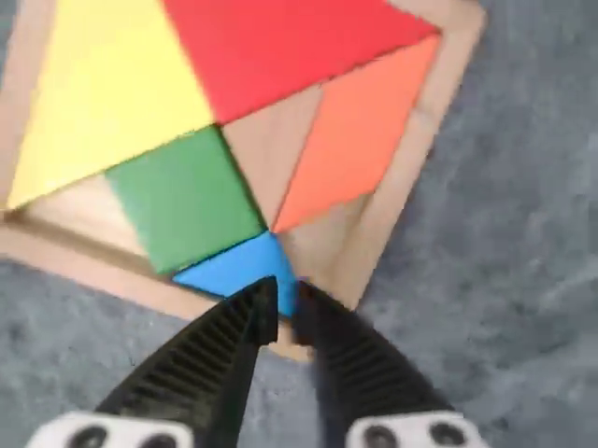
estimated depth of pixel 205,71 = 12.5 centimeters.
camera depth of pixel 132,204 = 13.1 centimeters.
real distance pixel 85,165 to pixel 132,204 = 1.8 centimeters.
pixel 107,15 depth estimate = 12.1 centimeters.
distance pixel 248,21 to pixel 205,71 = 1.9 centimeters.
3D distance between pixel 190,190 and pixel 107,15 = 5.5 centimeters.
